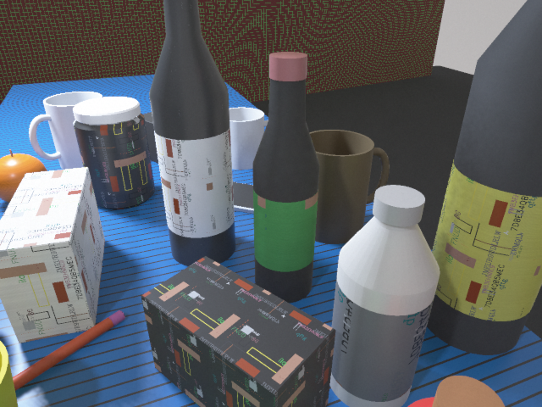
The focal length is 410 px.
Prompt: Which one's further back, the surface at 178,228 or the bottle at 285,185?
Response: the surface at 178,228

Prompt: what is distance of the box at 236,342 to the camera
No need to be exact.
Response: 11 inches

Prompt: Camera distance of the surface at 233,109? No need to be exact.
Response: 28 inches

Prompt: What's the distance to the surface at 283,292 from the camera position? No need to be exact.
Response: 16 inches

